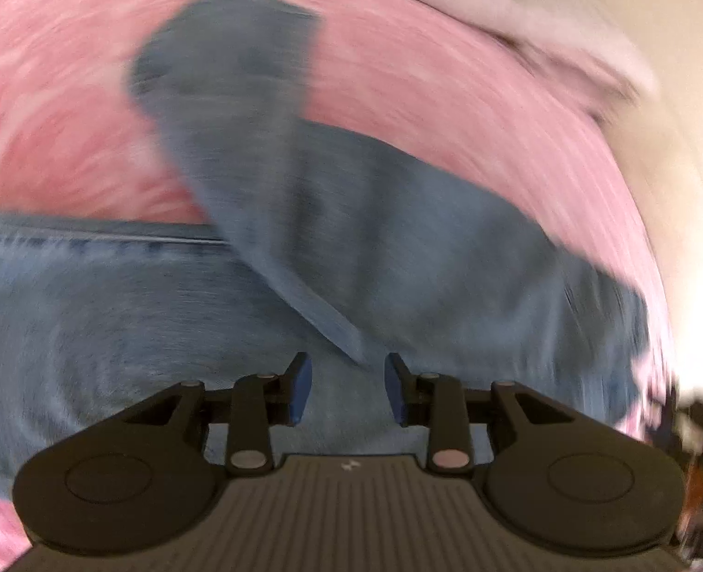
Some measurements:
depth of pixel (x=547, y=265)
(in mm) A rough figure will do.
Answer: Close to 307 millimeters.
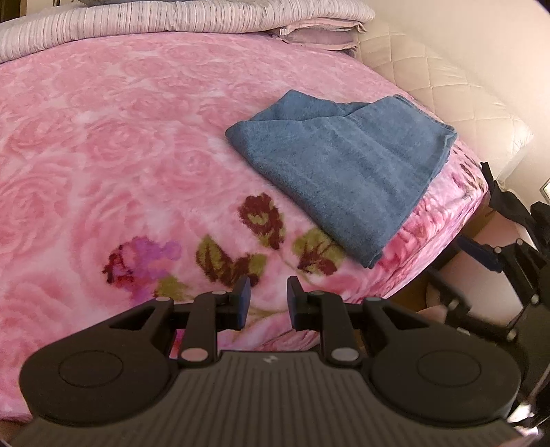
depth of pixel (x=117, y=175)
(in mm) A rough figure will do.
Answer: Close to 214 millimeters.
